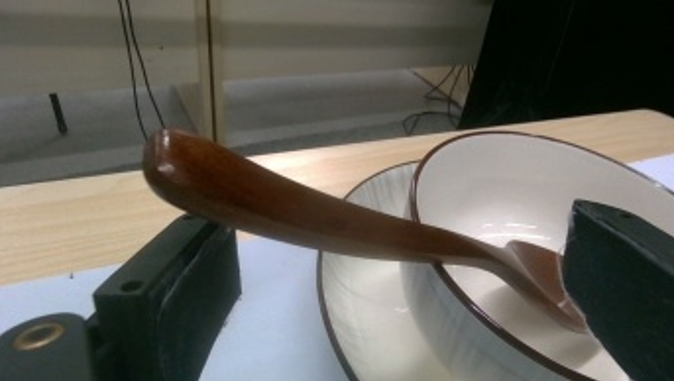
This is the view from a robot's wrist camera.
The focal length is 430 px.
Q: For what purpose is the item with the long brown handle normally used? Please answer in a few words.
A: Scooping or eating food
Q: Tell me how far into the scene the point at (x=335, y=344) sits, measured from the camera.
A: 13.4 cm or so.
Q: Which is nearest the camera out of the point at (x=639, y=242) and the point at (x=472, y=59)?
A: It's the point at (x=639, y=242).
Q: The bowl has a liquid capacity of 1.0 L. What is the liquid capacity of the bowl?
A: The liquid capacity of the bowl is 1.0 L.
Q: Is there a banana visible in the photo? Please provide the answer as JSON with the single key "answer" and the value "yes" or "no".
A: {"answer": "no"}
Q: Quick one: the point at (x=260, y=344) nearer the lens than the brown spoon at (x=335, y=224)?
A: no
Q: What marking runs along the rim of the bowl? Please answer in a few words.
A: A dark brown line
